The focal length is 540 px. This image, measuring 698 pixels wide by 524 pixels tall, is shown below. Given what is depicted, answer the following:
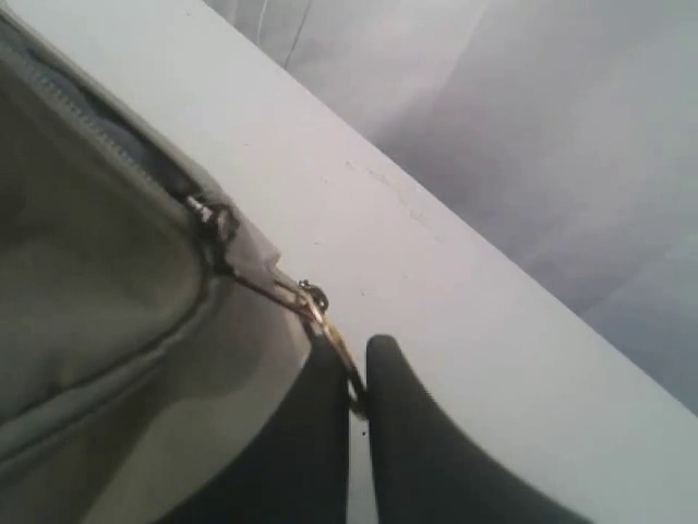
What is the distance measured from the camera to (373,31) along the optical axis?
49.8 cm

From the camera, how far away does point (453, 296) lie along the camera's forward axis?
1.358 ft

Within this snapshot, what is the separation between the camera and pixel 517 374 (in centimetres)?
39.4

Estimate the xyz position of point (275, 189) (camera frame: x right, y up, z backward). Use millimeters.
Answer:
(-56, 38, -410)

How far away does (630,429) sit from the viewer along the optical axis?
40.4cm

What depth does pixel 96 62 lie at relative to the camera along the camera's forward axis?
0.41 meters

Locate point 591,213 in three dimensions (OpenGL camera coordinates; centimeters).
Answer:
(21.1, 2.2, -46.8)

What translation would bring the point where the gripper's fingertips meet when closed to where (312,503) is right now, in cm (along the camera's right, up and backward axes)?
(-0.6, 0.3, 5.7)

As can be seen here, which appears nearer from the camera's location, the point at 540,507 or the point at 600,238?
the point at 540,507

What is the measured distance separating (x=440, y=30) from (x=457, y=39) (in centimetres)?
1.8

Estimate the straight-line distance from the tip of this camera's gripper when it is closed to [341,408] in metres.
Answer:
0.03

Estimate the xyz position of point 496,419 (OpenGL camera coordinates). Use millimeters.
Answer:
(101, -123, -367)

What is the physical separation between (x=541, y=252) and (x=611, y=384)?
140mm

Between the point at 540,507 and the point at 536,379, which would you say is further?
the point at 536,379

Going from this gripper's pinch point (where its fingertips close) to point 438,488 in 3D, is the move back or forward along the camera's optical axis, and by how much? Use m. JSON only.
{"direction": "back", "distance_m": 0.055}

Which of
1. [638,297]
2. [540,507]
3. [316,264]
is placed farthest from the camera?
[638,297]

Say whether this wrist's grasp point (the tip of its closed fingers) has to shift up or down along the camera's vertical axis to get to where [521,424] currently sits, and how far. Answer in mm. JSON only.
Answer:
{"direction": "down", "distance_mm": 94}

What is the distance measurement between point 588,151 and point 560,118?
3.5 cm

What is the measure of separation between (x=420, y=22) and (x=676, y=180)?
24.2 centimetres

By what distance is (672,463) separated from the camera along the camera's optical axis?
1.313 feet

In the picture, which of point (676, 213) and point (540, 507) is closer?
point (540, 507)

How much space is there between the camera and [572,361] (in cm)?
42.0

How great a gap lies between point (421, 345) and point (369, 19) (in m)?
0.30

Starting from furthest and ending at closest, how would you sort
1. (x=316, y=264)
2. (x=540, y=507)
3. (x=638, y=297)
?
(x=638, y=297), (x=316, y=264), (x=540, y=507)

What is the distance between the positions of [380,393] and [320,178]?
0.35 metres

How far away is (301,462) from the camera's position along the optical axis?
0.239 ft

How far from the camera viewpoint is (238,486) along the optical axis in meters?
0.07
